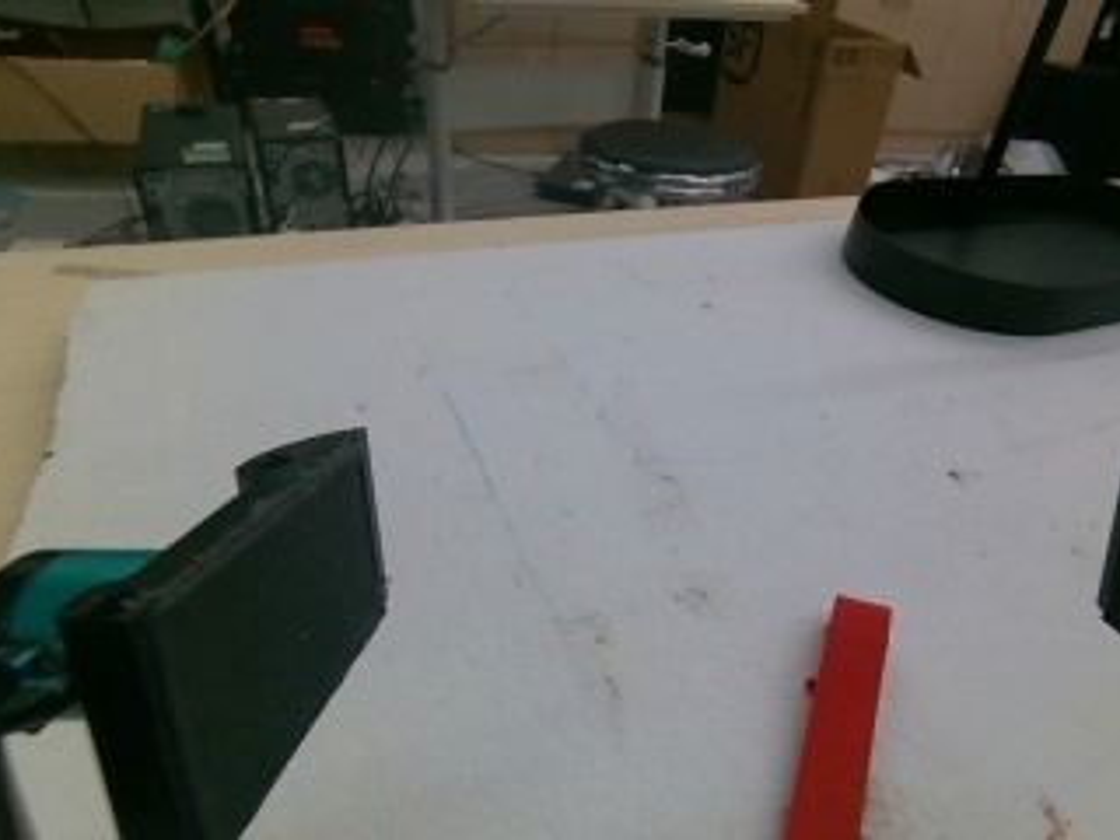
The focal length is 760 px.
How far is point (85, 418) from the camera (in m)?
0.255
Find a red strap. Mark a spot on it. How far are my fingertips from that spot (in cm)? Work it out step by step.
Where the fingertips would meet: pixel (734, 462), depth ≈ 11.2 cm
Red strap: pixel (841, 712), depth ≈ 19.1 cm
Ahead = object depth − fingertip depth = 19.1 − 11.2 = 7.9 cm
Right of the fingertips ≈ 3.5 cm
Down from the fingertips ≈ 6.8 cm
Straight-line distance = √(ahead² + right² + down²) = √(7.9² + 3.5² + 6.8²) = 11.0 cm
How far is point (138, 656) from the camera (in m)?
0.053
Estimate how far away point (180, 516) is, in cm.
22.4
